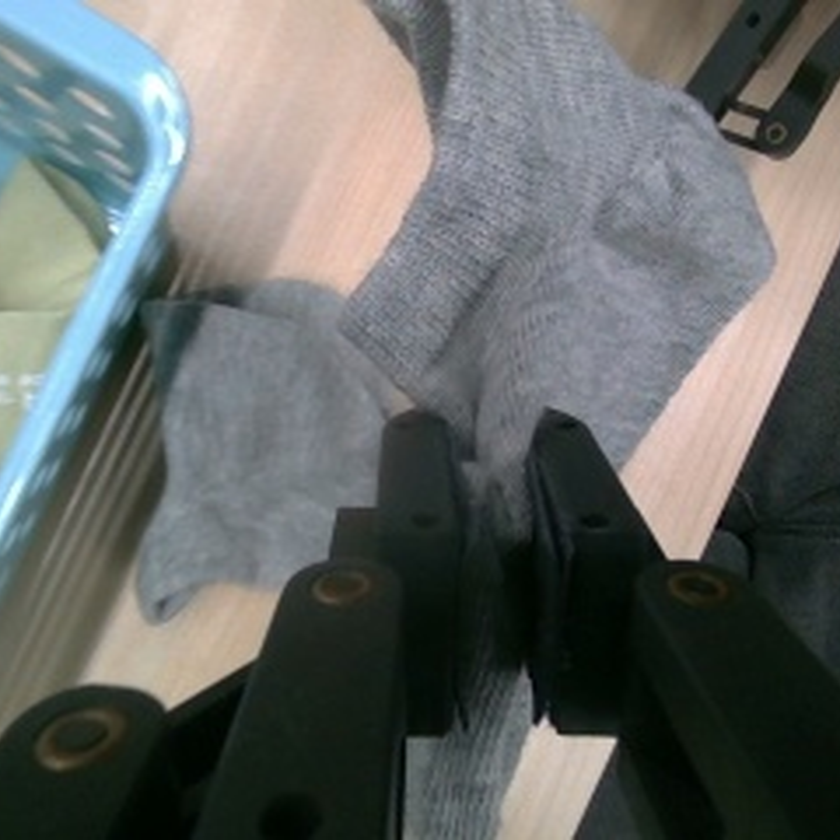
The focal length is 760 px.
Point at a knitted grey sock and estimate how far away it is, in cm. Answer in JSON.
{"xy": [274, 397], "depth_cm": 19.0}
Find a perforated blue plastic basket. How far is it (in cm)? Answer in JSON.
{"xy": [57, 92], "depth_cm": 14.9}
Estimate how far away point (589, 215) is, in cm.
10.4
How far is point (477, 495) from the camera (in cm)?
9.7
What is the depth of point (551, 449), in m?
0.10
